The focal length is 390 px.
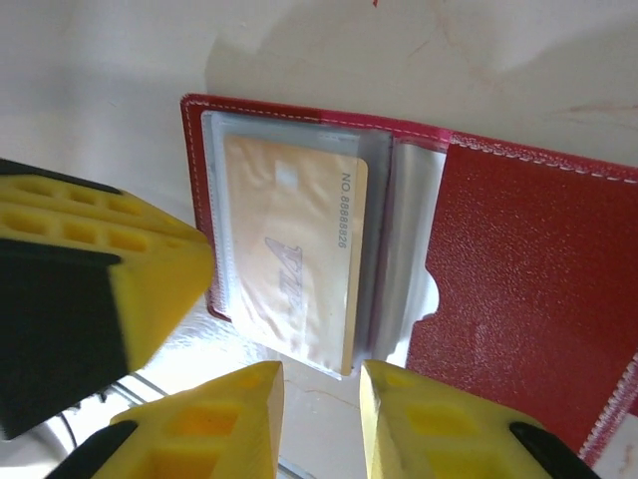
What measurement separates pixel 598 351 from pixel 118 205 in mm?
149

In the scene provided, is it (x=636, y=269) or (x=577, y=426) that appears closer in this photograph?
(x=636, y=269)

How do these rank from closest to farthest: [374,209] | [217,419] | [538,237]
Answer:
[217,419] → [538,237] → [374,209]

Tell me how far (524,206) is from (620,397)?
0.063m

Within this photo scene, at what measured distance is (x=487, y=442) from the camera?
0.058 m

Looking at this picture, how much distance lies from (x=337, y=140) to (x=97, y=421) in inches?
15.83

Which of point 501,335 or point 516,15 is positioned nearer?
point 516,15

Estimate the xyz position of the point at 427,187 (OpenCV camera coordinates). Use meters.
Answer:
(0.031, -0.015, 0.112)

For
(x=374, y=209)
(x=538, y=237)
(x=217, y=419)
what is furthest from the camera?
(x=374, y=209)

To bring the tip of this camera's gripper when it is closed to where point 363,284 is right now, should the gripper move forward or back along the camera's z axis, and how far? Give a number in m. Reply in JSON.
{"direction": "forward", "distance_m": 0.040}

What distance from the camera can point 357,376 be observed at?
0.169 m

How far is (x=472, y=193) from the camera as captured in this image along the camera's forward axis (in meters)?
0.106

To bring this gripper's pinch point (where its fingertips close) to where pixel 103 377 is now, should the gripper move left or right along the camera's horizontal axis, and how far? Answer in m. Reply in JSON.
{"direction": "left", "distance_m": 0.060}

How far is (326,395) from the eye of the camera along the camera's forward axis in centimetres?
18.6

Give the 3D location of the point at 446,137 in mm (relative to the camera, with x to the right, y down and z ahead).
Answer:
(35, -28, 107)

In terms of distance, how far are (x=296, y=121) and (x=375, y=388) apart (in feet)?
0.286

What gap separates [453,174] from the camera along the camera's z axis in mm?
107

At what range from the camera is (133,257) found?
4.02 inches

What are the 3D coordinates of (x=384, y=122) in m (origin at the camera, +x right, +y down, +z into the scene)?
(0.020, -0.034, 0.114)

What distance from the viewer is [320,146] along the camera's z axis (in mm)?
118

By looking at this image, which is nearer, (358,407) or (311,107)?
(311,107)

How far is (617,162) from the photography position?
0.300 feet

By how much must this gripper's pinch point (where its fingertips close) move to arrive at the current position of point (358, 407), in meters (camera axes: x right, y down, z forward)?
(0.017, 0.043, 0.084)

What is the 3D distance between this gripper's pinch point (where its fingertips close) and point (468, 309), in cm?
5.5

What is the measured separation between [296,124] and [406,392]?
0.283 feet

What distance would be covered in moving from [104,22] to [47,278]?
0.121 metres

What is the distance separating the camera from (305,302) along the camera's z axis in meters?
0.149
